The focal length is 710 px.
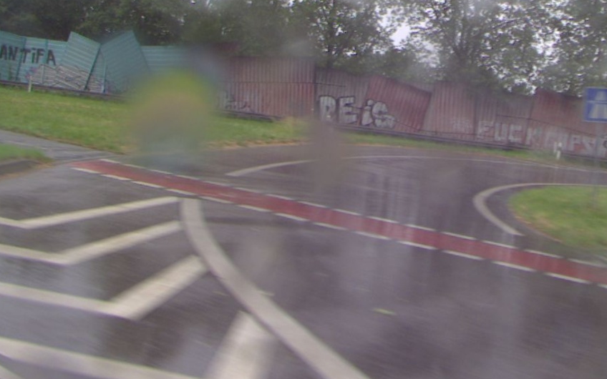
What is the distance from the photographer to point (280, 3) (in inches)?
2245

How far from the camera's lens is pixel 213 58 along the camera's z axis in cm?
5312

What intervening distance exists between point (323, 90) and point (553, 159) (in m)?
18.7

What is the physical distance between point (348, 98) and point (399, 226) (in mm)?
40230

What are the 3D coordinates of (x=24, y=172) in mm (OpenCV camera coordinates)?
(-4236, -281, 11566)

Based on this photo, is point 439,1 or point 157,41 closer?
point 439,1

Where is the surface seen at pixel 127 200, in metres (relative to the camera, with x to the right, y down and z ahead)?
(-2.37, 0.13, 10.16)

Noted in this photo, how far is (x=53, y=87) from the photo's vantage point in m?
55.0

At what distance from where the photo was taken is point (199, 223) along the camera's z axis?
9075mm

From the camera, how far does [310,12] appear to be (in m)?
47.5

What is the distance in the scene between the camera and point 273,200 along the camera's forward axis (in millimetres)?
12636

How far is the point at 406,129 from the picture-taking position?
49.9 meters

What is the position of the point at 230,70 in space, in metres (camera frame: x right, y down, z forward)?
(-5.26, -8.47, 52.64)

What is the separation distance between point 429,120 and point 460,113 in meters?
2.30

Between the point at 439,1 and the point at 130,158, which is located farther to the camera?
the point at 439,1

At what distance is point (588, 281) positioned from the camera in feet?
28.8

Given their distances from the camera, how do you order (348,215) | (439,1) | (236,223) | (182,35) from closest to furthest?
(236,223) → (348,215) → (439,1) → (182,35)

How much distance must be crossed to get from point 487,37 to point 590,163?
10892 mm

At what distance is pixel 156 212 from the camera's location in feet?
31.4

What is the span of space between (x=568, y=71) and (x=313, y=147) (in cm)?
2639

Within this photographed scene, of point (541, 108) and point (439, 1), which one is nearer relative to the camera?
point (541, 108)

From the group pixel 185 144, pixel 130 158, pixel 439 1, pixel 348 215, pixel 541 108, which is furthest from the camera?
pixel 439 1

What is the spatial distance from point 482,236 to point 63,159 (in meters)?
7.80
